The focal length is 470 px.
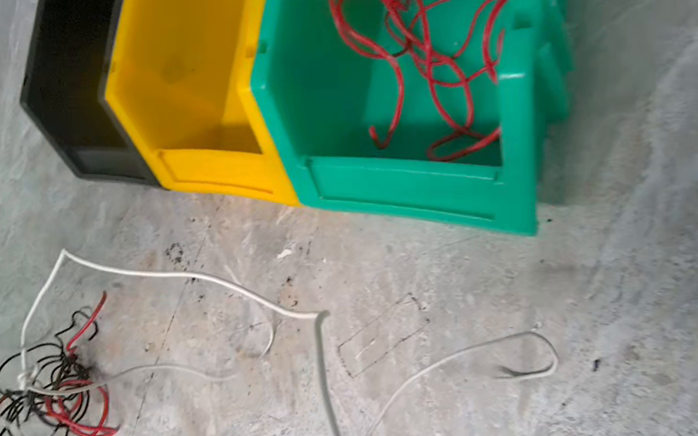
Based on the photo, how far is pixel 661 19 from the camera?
0.201m

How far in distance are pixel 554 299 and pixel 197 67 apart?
257 mm

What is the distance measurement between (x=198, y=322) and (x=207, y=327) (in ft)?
0.036

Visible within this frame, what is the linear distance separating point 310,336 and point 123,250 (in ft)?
0.681

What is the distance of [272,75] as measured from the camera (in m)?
0.213

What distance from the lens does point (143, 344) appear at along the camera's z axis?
36.0 cm

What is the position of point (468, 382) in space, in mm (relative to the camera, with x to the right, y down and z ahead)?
(56, 73, 217)

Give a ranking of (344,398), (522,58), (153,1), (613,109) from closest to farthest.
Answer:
1. (522,58)
2. (613,109)
3. (344,398)
4. (153,1)

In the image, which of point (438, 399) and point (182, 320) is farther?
point (182, 320)

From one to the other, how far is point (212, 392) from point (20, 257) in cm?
32.1

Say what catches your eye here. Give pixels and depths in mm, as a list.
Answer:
- green plastic bin (410, 189): 208 mm

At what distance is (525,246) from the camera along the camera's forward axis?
0.702ft

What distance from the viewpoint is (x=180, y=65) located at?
12.38 inches

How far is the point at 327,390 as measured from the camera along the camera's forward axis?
0.838ft

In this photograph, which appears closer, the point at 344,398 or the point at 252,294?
the point at 344,398

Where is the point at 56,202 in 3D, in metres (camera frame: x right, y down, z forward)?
(-0.284, -0.012, 0.472)

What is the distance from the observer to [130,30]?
0.287 metres

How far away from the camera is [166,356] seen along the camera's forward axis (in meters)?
0.342
